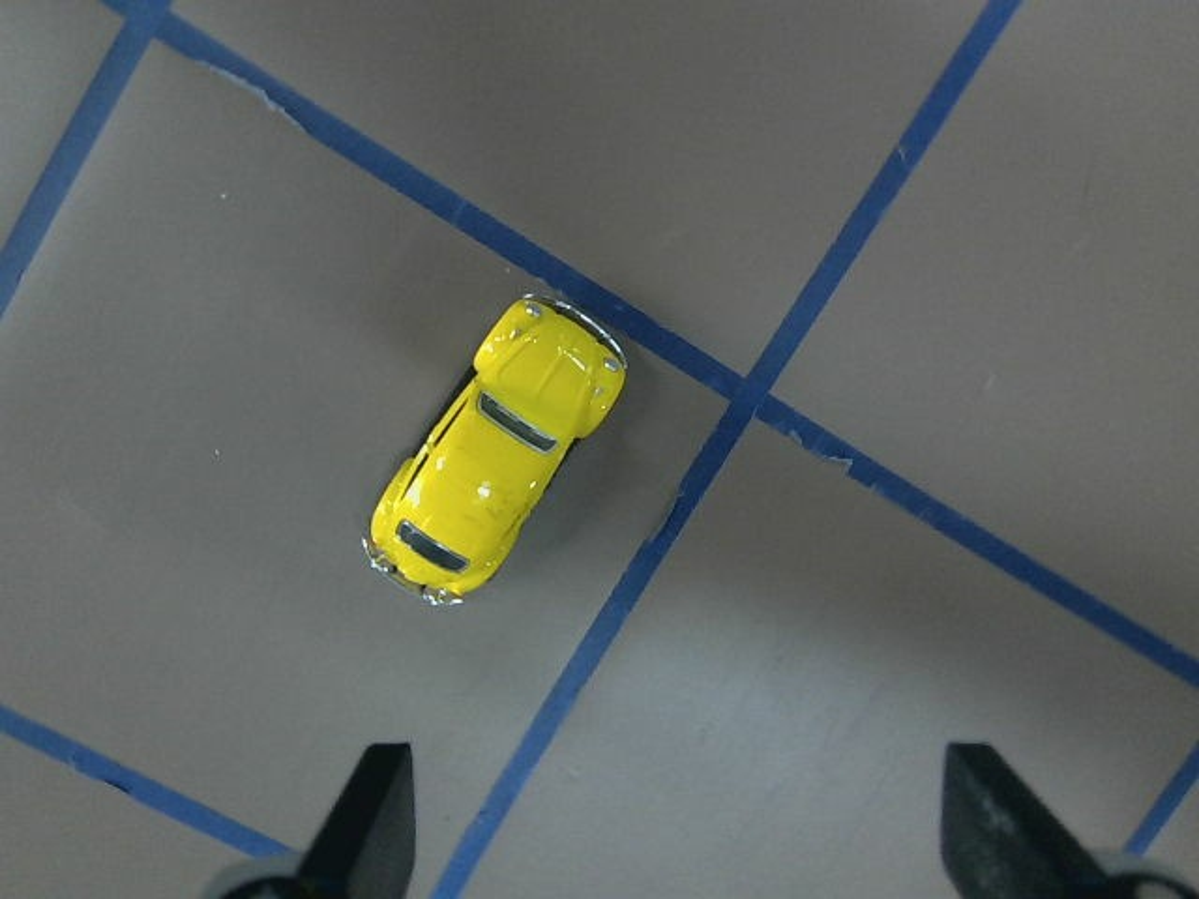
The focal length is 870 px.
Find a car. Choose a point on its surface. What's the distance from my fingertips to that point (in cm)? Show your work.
Where the fingertips would meet: at (671, 763), depth ≈ 16.0 cm
Car: at (544, 383), depth ≈ 27.4 cm
Ahead = object depth - fingertip depth = 27.4 - 16.0 = 11.4 cm
Right of the fingertips ≈ -3.2 cm
Down from the fingertips ≈ -7.9 cm
Distance = √(ahead² + right² + down²) = √(11.4² + (-3.2)² + (-7.9)²) = 14.2 cm
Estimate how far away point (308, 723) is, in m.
0.312
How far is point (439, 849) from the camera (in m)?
0.324
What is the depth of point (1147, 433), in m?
0.320
